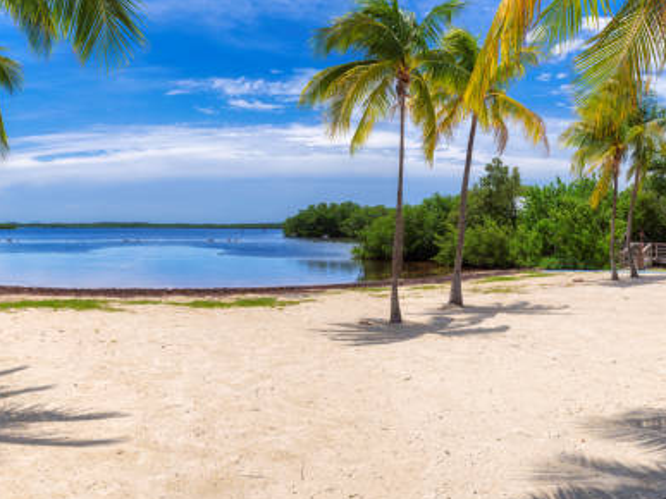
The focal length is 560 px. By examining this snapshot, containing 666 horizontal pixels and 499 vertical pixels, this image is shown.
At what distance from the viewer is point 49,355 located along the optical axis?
365 inches

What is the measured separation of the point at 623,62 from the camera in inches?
292

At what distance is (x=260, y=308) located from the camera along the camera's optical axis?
1737cm

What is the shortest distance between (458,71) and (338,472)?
1102 centimetres

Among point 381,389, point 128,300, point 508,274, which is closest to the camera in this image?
point 381,389

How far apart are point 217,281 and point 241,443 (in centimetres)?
2994

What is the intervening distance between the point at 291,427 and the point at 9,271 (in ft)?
131

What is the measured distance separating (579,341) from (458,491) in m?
7.62

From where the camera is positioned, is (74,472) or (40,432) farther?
(40,432)

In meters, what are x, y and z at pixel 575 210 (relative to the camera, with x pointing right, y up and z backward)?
(16.66, 2.72, -41.71)

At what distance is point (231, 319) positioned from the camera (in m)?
14.7

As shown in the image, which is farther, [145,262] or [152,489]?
[145,262]

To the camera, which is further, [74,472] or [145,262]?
[145,262]

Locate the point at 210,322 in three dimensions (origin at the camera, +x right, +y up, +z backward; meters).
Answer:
(-3.10, -1.84, -13.90)

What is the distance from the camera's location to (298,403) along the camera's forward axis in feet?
23.9

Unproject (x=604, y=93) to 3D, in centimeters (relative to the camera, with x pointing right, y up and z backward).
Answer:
(345, 201, -773)

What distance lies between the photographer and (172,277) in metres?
37.4

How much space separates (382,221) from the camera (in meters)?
57.7

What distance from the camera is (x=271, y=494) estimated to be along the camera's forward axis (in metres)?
4.76

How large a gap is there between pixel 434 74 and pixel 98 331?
9.97 m

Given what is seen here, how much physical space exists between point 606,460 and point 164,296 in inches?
685

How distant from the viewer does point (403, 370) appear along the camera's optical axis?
30.0ft

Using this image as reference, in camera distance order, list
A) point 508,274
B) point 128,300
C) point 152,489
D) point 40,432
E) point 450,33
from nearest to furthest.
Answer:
point 152,489
point 40,432
point 450,33
point 128,300
point 508,274
